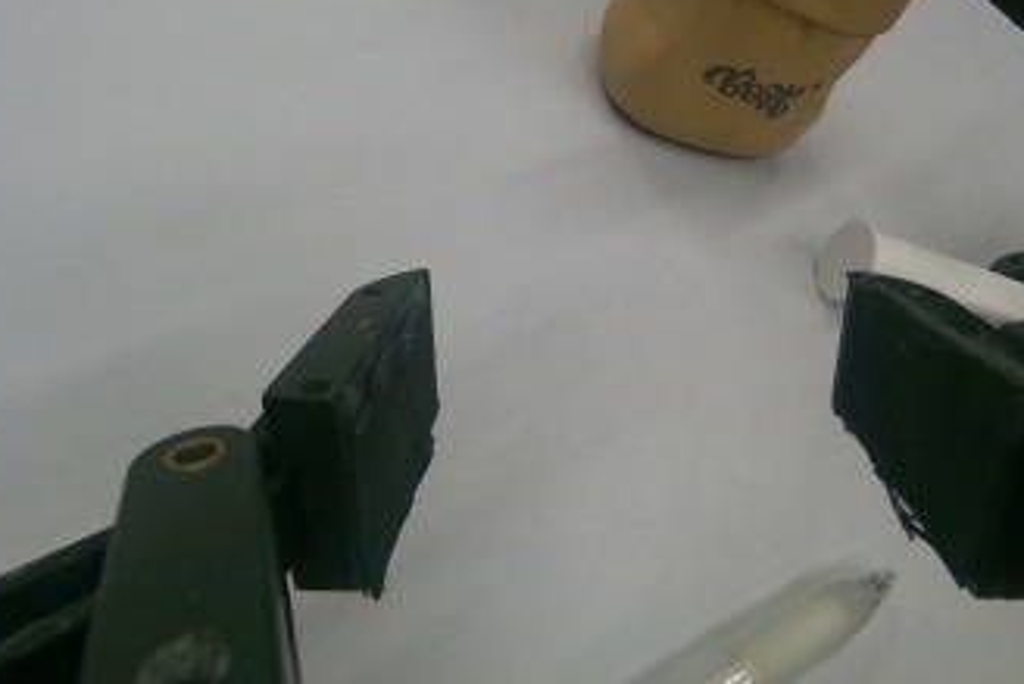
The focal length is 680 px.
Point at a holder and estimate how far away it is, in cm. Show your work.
Pixel: (757, 35)
Opposite edges: (600, 46), (866, 46)
Size in the image = 866 - 600 = 266 px
Actual size ≈ 8.4 cm
Depth = focal length · actual size / size in the image = 680 · 8.4 / 266 = 21.5 cm
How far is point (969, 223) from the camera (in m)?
0.287
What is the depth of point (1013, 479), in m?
0.071
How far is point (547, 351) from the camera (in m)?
0.176
